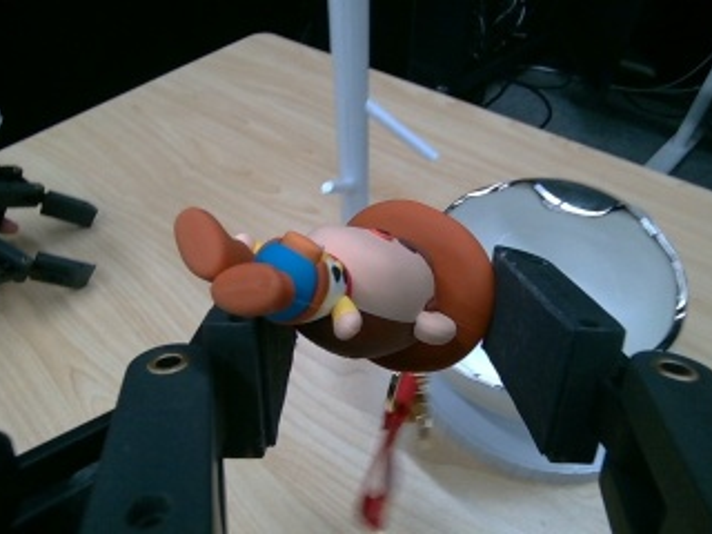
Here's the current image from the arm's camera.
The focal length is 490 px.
**Question:** Distance of the point at 604,361 from the lens in metres?
**Answer:** 0.072

**Question:** Looking from the camera, how much further away is the point at 490,285 than the point at 626,417 in metres?
**Answer:** 0.029

**Question:** What's the depth to the point at 552,181 in metres?
**Answer:** 0.255

**Question:** Please report the distance between the lens and the point at 201,250. (Unit: metres)
**Answer:** 0.065

**Question:** How far away does the point at 701,381 sit from the point where this was shot in metres?
**Answer:** 0.064

**Question:** Camera distance of the point at 510,103 in metres?
**Answer:** 1.683

**Question:** Distance of the point at 510,103 relative to the point at 552,181 in metres?
**Answer:** 1.582

